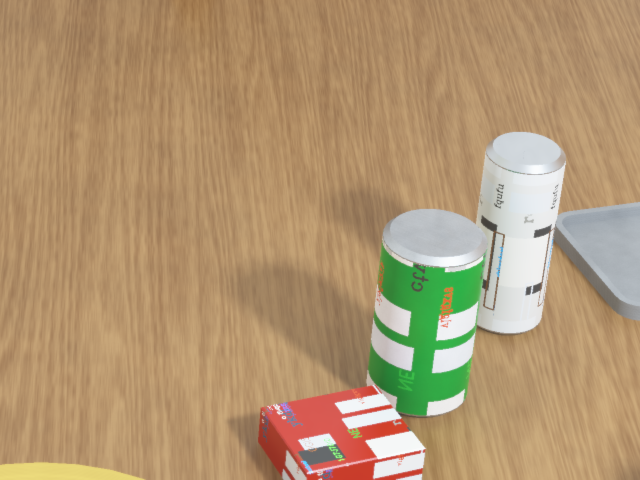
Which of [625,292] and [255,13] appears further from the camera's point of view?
[255,13]

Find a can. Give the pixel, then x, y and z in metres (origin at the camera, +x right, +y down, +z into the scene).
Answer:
(426, 311), at (0.066, 0.044, 1.401)

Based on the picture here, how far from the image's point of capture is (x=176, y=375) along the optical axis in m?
1.467

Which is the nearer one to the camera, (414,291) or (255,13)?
(414,291)

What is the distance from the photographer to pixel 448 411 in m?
1.448

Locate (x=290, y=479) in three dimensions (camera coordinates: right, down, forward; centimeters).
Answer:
(-1.8, 14.6, 137.0)

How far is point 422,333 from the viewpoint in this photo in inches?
55.49

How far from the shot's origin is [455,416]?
4.766 feet

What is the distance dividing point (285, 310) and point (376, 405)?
0.157 metres

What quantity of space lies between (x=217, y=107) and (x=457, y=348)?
434mm

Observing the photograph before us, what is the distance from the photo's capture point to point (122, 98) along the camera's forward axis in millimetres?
1783

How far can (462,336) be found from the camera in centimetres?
142.0

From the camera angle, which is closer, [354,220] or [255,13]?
[354,220]

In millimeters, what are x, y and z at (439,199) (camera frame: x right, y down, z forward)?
(89, -30, 1688)

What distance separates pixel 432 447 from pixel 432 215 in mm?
147

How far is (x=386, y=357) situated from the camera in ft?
4.695

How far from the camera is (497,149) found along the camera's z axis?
148.2cm

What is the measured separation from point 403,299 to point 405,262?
2.7 centimetres
